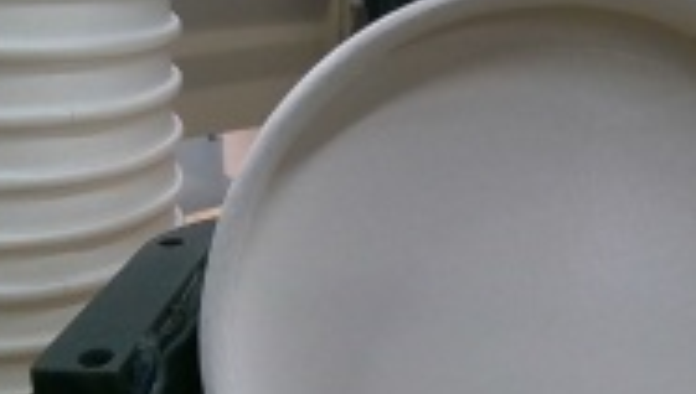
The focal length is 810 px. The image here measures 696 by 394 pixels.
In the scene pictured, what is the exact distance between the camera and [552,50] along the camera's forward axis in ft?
0.271

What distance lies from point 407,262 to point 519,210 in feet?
0.042

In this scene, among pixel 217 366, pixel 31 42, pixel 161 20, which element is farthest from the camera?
pixel 161 20

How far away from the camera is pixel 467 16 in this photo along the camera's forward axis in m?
0.081

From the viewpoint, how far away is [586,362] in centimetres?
8.1

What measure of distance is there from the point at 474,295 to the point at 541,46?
0.027 metres

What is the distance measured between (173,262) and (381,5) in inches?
64.67

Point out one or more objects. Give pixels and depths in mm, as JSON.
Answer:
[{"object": "cup", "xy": [578, 336], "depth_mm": 81}]

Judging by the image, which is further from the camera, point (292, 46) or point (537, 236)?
point (292, 46)

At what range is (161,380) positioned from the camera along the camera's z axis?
0.078 m

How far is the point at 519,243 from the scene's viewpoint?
0.273ft

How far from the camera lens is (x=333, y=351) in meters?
0.084

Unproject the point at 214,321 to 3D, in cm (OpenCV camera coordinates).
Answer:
(-1.3, 1.2, 8.0)

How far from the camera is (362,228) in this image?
0.085 meters

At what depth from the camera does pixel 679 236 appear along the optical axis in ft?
0.265

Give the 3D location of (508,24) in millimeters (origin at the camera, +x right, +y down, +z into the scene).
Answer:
(16, -17, 82)

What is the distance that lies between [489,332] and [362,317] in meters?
0.013

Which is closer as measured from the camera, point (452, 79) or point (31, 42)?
point (452, 79)
